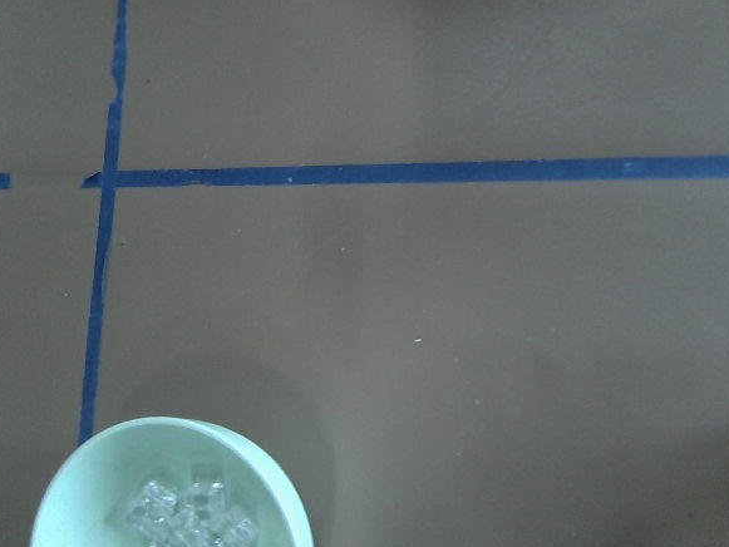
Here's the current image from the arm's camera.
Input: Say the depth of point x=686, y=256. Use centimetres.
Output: 25.5 cm.
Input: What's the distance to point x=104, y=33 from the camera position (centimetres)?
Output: 34.4 cm.
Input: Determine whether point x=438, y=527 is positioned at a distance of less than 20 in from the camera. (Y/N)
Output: Y.
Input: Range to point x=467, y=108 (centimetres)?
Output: 28.5 cm.
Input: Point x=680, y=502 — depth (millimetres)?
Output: 248 mm.
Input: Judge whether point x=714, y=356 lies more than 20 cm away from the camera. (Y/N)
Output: Y.
